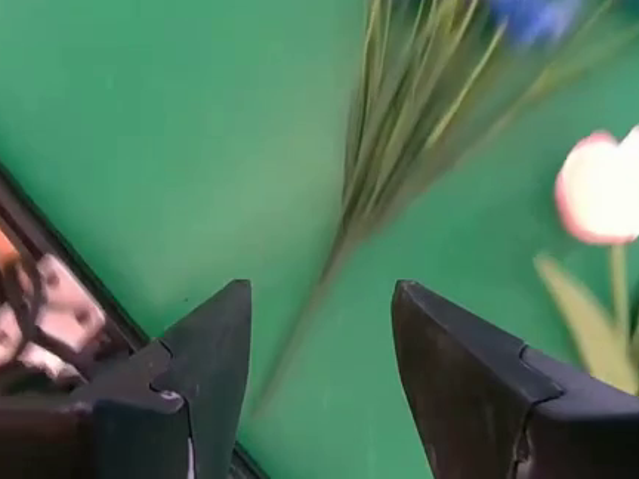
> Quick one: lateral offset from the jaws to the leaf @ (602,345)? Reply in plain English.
Best guess: 0.149 meters right.
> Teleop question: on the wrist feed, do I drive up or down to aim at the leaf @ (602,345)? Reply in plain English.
Move down in the image.
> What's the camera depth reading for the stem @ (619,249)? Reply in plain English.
I'd say 0.226 meters.
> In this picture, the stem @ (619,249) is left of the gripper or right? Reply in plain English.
Hmm, right.
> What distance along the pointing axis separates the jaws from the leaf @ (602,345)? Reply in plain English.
Still 0.093 meters.
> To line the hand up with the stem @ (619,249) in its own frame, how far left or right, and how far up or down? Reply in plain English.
The gripper should go 0.159 meters right and 0.036 meters down.
